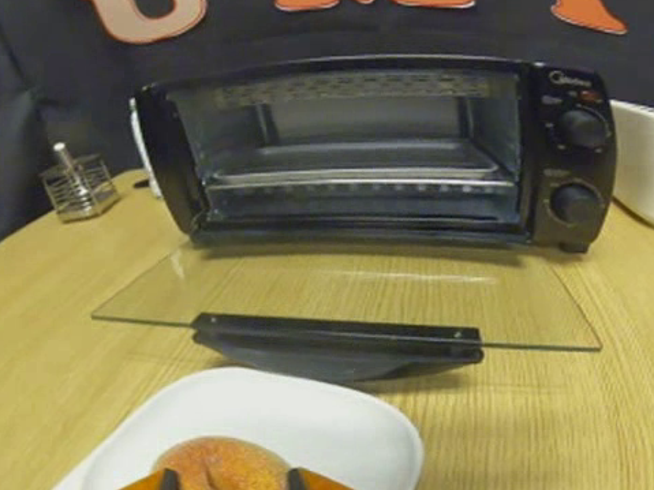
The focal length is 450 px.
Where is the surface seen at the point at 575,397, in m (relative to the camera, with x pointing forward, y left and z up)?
(0.194, -0.134, -0.080)

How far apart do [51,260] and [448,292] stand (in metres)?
0.450

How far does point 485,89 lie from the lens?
0.977 ft

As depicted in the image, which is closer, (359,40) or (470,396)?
(470,396)

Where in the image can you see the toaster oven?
(374, 152)

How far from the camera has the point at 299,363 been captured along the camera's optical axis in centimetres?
21.5

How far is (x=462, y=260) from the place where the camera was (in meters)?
0.334

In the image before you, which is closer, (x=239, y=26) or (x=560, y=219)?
(x=560, y=219)

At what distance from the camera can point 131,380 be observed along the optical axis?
0.245 meters

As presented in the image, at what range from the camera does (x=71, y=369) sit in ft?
0.850

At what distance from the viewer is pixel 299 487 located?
0.364 feet

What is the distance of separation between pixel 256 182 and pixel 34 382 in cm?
25.8

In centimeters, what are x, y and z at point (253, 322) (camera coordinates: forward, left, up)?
(21.7, 3.6, -4.4)

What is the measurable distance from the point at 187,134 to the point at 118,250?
0.627 feet

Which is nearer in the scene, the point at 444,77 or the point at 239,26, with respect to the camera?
the point at 444,77

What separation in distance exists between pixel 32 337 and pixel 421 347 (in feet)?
0.999

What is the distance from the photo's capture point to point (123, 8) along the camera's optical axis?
73.6 centimetres

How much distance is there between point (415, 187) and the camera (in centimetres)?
35.2

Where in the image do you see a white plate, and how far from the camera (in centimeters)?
[359, 437], 18.5 centimeters
